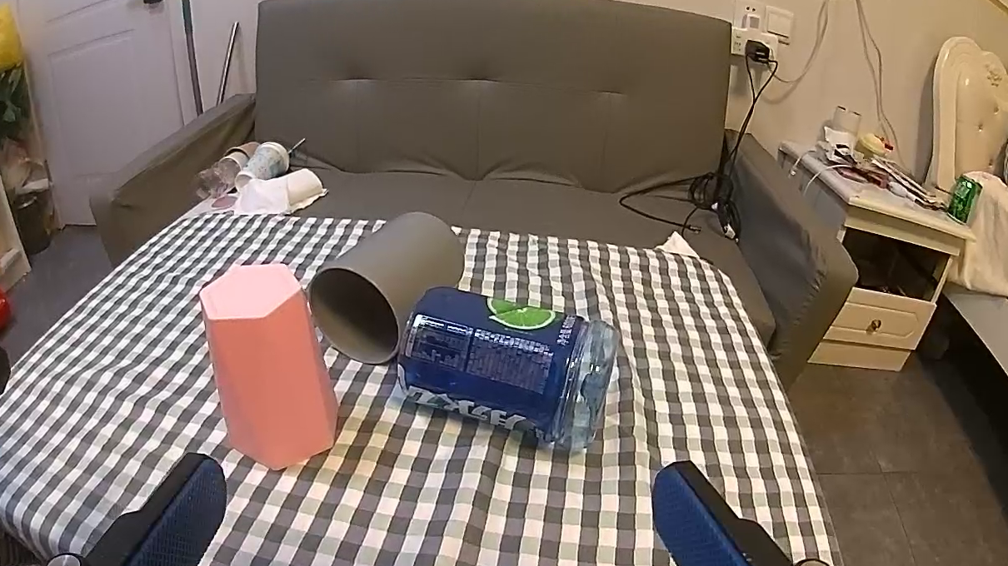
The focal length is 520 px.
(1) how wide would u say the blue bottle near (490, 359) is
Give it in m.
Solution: Maybe 0.064 meters.
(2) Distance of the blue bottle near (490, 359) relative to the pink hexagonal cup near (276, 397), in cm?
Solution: 10.8 centimeters
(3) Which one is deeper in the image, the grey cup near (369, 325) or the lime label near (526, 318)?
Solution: The grey cup is more distant.
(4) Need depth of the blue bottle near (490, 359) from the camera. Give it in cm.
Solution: Estimated at 25.8 centimeters.
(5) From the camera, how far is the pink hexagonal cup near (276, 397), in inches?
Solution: Somewhere near 9.5 inches.
